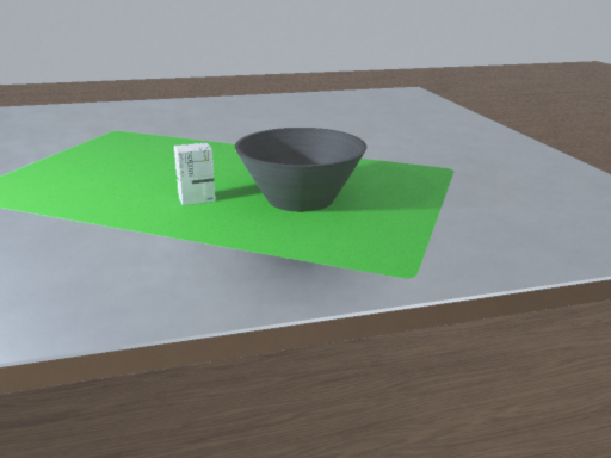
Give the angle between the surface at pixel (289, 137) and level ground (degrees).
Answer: 63°
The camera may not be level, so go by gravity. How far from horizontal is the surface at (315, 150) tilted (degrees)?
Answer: 62°
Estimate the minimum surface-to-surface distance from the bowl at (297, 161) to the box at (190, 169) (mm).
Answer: 29 mm
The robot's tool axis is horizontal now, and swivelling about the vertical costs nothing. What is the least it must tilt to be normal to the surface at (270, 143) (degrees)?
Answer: 28°
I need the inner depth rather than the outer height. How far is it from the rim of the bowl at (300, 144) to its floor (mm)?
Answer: 72 mm
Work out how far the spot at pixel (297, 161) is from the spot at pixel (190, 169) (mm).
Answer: 158 mm
